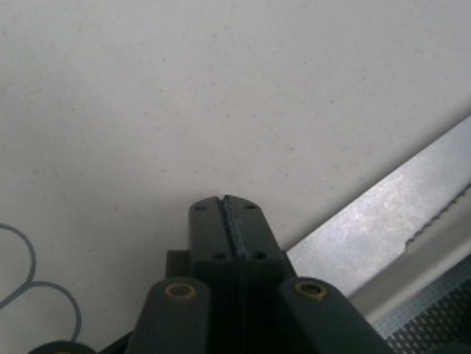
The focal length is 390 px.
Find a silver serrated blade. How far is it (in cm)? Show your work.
Position in the image: (353, 246)
Edges: (420, 152), (455, 198)
Span in pixels = √((455 − 420)² + (198 − 152)²) = 58 px
Real span ≈ 1.6 cm
Depth = focal length × real span / span in pixels = 390 × 1.6 / 58 = 10.8 cm
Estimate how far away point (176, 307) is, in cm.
6.7
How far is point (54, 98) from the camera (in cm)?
11.8
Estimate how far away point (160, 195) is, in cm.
11.6
